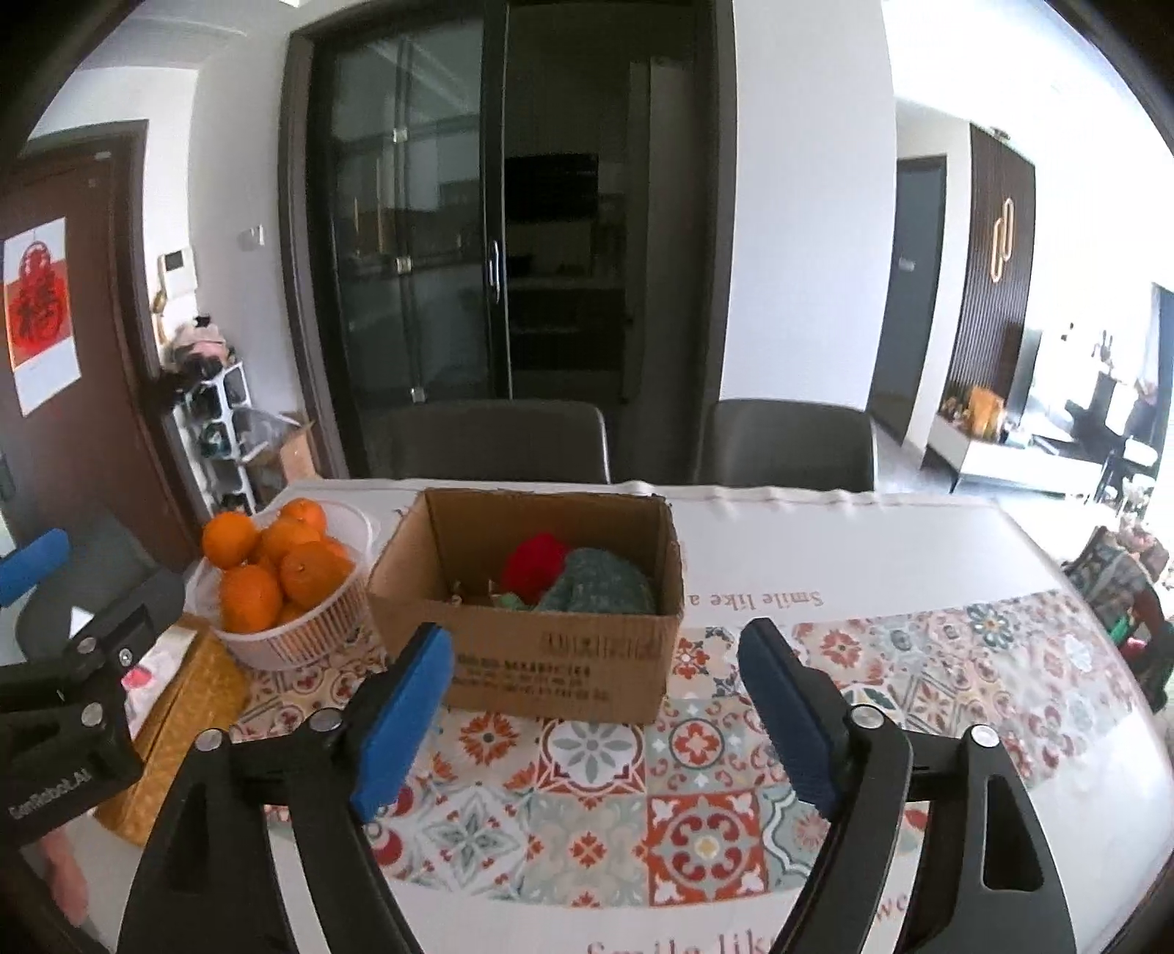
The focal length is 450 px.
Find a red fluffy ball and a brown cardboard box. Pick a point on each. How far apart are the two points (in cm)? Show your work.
Red fluffy ball: at (534, 561), depth: about 39.6 cm
Brown cardboard box: at (544, 653), depth: about 31.2 cm
Gap in the image plane: about 5.9 cm
Depth gap = 39.6 - 31.2 = 8.4 cm
Total distance = sqrt(gap in the image plane^2 + depth gap^2) = sqrt(5.9^2 + 8.4^2) = 10.3 cm
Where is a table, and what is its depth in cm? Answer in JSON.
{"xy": [844, 543], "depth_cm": 58.8}
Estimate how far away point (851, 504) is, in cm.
67.4
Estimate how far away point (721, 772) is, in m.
0.328
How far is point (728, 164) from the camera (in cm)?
103.7
